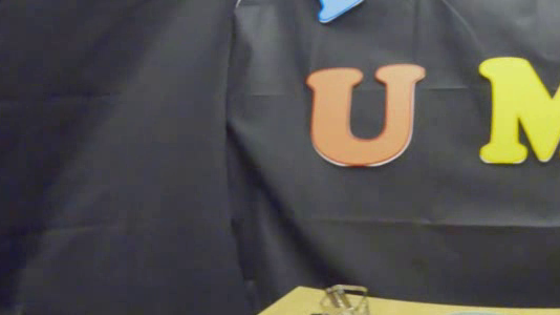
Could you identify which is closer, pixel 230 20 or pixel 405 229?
pixel 405 229

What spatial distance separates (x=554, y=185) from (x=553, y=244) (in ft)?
0.567

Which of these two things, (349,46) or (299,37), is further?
(299,37)

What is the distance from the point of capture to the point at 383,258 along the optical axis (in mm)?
818

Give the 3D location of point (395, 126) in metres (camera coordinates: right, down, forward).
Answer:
(0.292, -0.093, 0.827)

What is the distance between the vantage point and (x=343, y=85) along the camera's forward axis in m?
0.910

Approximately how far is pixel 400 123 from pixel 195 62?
0.638m

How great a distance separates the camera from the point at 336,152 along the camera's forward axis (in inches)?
35.51

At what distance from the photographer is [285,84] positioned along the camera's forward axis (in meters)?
0.979

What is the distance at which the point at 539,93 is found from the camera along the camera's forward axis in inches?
24.84

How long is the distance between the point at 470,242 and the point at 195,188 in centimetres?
75.8

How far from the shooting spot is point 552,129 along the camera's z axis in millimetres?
610

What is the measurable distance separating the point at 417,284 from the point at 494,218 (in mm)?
284

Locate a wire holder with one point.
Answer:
[346,313]

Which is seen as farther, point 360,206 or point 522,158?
point 360,206

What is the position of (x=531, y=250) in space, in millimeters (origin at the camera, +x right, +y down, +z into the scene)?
(585, 255, 611)

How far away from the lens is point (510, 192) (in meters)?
0.658

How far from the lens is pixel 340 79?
91.7 cm
